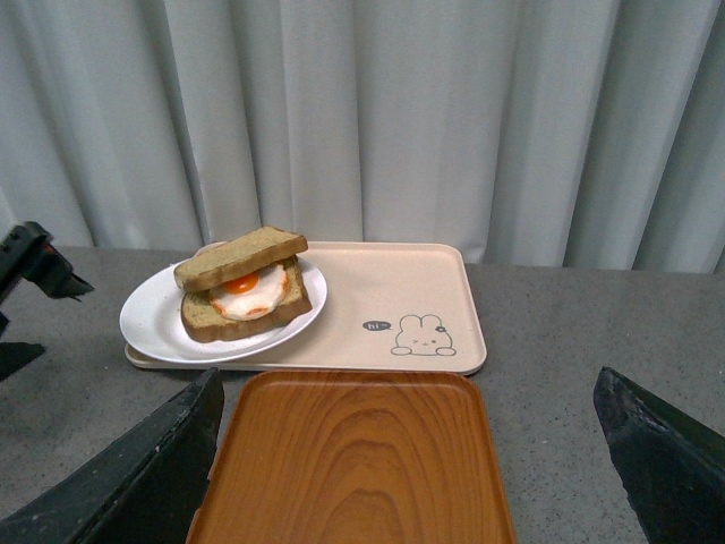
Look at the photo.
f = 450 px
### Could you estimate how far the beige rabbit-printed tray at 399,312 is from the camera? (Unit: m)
0.539m.

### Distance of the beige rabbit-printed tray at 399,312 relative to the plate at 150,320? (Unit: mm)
283mm.

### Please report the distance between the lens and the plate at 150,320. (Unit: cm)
49.9cm.

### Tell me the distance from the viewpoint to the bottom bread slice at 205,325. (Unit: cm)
47.2cm.

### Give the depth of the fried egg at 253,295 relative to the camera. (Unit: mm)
497mm.

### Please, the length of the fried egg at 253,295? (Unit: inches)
3.3in.

